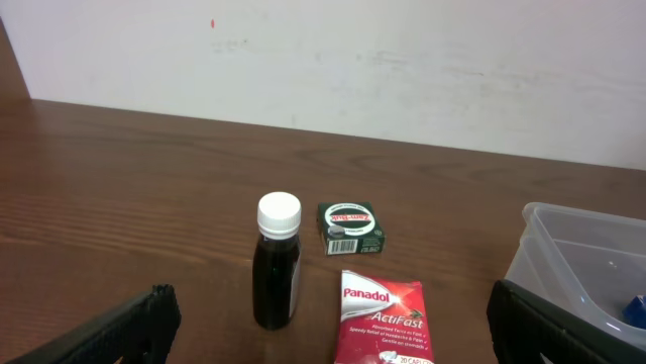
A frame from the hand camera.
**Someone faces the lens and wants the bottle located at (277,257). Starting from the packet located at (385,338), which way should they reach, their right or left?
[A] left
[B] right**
B

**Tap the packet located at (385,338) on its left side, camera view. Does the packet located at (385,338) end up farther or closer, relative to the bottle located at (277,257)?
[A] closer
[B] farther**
B

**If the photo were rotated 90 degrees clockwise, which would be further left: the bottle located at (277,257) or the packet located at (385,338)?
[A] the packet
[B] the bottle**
A

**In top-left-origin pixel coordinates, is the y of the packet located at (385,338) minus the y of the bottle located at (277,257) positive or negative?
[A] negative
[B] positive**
B

